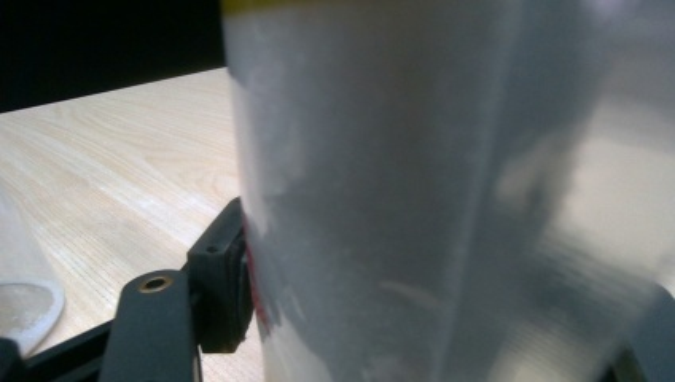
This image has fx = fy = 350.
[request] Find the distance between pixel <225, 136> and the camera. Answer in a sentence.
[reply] The camera is 36.3 cm from pixel <225, 136>.
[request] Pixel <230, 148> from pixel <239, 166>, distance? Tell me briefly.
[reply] Straight line: 4.1 cm.
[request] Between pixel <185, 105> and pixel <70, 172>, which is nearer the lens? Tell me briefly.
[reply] Looks like pixel <70, 172>.
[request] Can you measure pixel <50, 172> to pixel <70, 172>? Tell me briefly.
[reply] Best guess: 2.0 cm.
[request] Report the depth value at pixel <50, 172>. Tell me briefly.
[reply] 30.5 cm.
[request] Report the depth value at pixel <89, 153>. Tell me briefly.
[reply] Estimated at 33.7 cm.
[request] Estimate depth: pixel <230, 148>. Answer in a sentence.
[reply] It's roughly 33.3 cm from the lens.
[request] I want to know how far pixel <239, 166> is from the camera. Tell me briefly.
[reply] Estimated at 30.2 cm.
